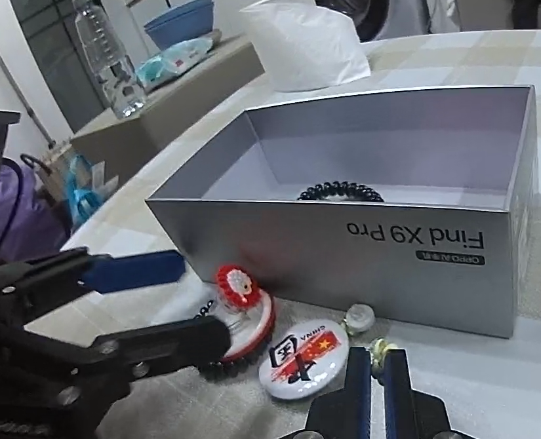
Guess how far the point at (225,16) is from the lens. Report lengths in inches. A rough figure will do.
Approximately 71 inches
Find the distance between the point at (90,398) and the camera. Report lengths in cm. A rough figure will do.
Approximately 11 centimeters
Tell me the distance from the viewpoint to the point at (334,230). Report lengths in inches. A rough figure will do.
Approximately 6 inches
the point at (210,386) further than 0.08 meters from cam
Yes
